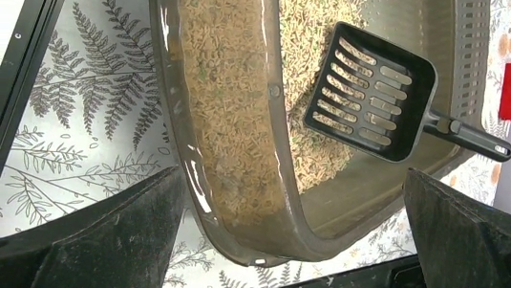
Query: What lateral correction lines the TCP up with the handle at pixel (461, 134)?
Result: Should be 15.7 cm to the right.
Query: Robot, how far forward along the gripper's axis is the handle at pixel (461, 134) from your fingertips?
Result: About 14.6 cm, forward only.
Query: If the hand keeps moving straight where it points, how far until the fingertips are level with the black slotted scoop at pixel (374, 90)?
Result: Estimated 17.8 cm.
